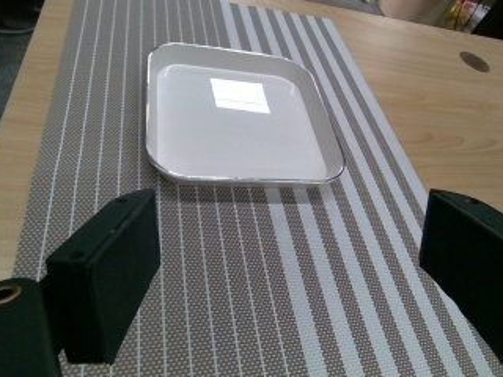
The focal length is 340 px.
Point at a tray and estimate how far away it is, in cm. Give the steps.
Position in the image: (239, 128)
Endpoints: (147, 113), (329, 118)
Apparent size = sqrt((329 - 147)**2 + (118 - 113)**2) = 182 px
True size ~ 15.1 cm
Distance from the camera = focal length * true size / apparent size = 340 * 15.1 / 182 = 28.2 cm
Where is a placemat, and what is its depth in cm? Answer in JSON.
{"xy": [291, 292], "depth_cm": 21.2}
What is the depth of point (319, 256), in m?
0.23
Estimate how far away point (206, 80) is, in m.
0.31
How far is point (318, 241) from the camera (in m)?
0.24
